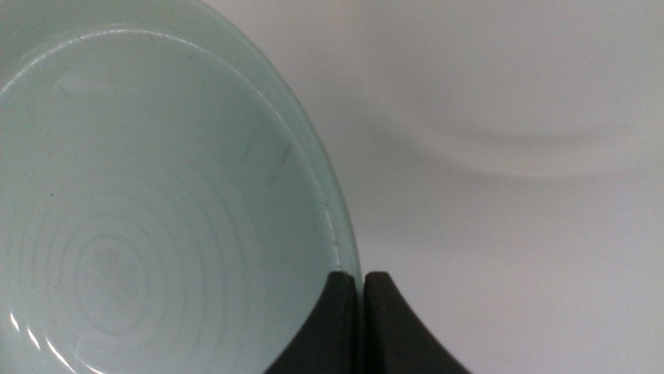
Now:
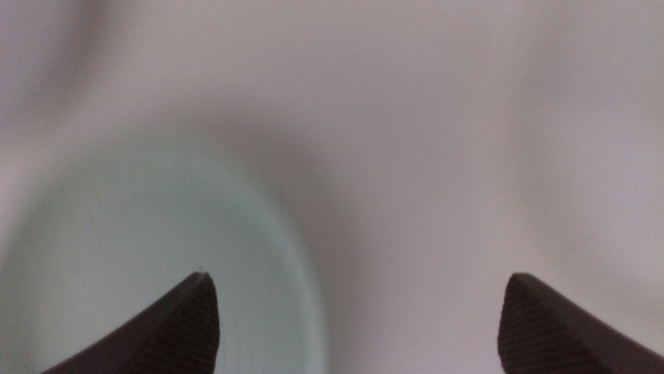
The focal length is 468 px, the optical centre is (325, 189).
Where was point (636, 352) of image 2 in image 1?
on the gripper
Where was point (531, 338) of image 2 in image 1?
on the gripper
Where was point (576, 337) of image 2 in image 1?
on the gripper
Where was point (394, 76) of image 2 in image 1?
out of view
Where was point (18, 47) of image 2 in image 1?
out of view
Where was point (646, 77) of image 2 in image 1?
out of view
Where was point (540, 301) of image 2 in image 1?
on the gripper
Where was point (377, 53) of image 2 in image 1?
out of view
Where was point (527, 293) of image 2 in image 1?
on the gripper
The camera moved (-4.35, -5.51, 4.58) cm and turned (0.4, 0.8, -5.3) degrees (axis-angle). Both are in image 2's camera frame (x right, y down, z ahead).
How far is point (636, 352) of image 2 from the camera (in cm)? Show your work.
Same point in image 1: it moves with the camera, so can't triangulate
Depth ≈ 8.0 cm
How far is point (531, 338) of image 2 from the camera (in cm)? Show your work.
Same point in image 1: it moves with the camera, so can't triangulate
Depth ≈ 10.1 cm
